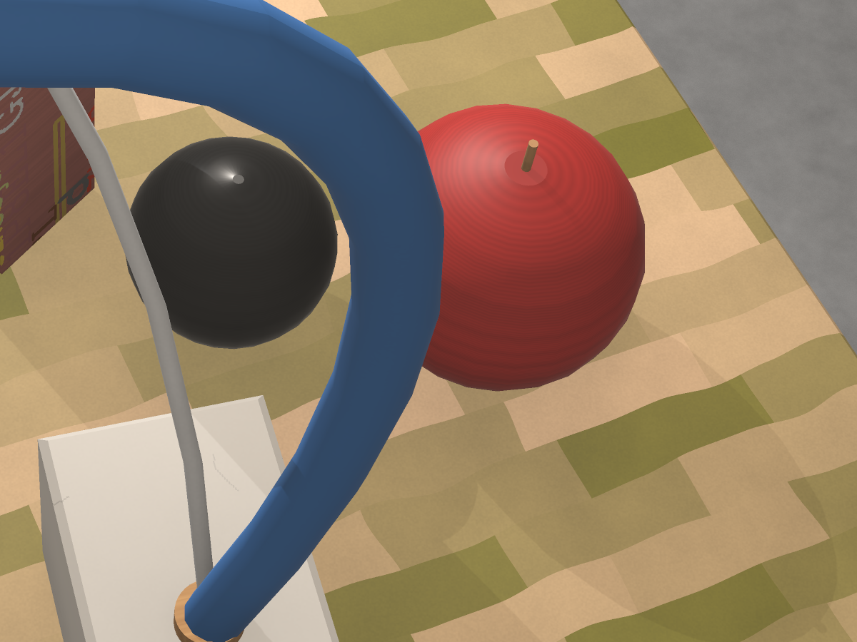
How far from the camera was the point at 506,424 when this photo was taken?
0.538 metres

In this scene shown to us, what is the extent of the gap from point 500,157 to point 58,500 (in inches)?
5.65

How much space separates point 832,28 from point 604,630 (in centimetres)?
132.8

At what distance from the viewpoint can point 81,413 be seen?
0.521 meters

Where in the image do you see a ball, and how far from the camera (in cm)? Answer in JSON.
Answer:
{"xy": [236, 240], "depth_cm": 49.5}

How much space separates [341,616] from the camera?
1.641 ft

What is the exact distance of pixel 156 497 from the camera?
441 millimetres

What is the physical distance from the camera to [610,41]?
621mm

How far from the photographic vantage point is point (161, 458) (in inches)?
17.60

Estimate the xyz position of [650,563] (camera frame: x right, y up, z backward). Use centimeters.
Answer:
(5.9, -6.5, -52.1)

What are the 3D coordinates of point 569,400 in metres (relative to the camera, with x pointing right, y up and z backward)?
(0.039, -0.022, -0.546)

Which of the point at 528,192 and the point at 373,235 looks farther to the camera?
the point at 528,192

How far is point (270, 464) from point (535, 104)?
0.195 metres

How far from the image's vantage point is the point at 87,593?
426 mm

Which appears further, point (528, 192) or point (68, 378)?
point (68, 378)

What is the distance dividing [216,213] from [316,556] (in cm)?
9.3

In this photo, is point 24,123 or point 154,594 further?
point 24,123

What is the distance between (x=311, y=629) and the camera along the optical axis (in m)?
0.430
